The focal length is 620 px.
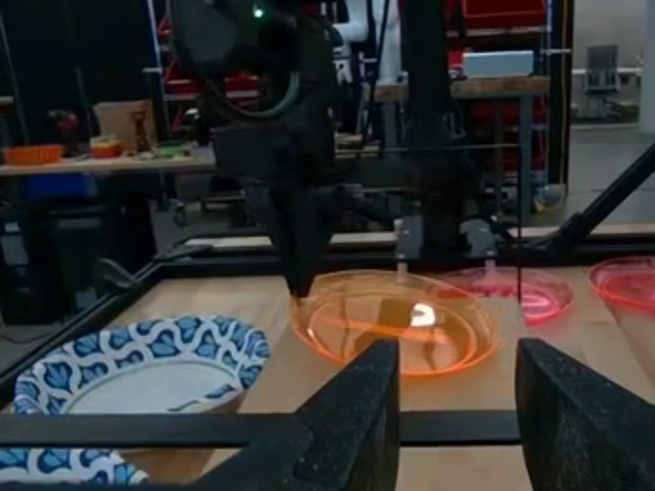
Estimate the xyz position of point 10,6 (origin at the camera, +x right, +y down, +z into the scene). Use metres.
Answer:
(-2.020, -1.542, 4.311)

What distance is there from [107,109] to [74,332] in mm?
3128

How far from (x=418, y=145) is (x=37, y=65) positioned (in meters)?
4.240

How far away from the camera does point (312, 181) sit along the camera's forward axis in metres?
0.456

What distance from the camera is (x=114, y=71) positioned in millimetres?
4407

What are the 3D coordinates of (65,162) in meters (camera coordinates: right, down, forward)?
(-1.318, -0.423, 3.354)

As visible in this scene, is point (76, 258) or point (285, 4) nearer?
point (285, 4)

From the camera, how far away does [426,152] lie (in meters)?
0.699

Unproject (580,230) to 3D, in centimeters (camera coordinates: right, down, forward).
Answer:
(31.5, -1.9, 73.3)

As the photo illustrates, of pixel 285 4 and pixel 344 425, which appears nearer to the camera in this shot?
pixel 344 425

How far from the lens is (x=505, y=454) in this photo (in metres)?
0.322

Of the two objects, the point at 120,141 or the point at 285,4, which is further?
the point at 120,141

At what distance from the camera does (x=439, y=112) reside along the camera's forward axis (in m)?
0.690

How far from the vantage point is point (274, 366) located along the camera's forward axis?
45.0 cm

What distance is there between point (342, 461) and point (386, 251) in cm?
75.8

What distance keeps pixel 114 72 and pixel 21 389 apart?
4308mm

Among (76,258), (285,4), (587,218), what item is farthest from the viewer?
(76,258)

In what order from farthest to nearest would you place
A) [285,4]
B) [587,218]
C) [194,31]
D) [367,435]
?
[587,218] > [285,4] > [194,31] > [367,435]

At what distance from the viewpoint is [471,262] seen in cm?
75.1

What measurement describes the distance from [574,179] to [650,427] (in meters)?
4.014

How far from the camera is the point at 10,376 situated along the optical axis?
55.1cm

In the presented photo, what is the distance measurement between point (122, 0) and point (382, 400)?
16.041 feet

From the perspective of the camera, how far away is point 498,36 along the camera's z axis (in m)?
3.679
